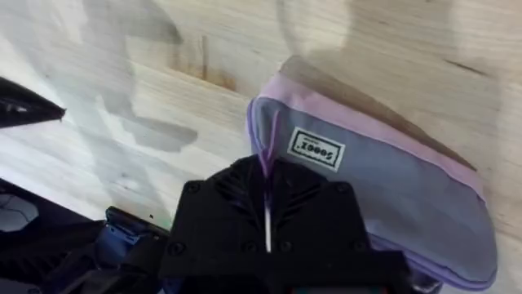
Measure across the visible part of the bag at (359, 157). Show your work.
True span ≈ 20.7 cm
Edge pixels: (270, 81), (495, 273)
Apparent span = sqrt((495 - 270)^2 + (273 - 81)^2) = 296 px
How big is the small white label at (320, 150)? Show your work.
True span ≈ 4.1 cm
Edge pixels: (290, 139), (341, 158)
Apparent span = sqrt((341 - 290)^2 + (158 - 139)^2) = 54 px
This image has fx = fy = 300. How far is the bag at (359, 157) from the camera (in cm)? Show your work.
Distance = focal length * true span / apparent span = 300 * 20.7 / 296 = 21.0 cm
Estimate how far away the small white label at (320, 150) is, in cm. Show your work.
Distance = focal length * true span / apparent span = 300 * 4.1 / 54 = 22.8 cm
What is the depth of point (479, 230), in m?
0.213
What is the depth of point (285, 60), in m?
0.267
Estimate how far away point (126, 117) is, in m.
0.373
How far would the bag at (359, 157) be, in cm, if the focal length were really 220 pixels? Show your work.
Distance = focal length * true span / apparent span = 220 * 20.7 / 296 = 15.4 cm
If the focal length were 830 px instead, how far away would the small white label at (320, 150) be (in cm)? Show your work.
Distance = focal length * true span / apparent span = 830 * 4.1 / 54 = 63.0 cm
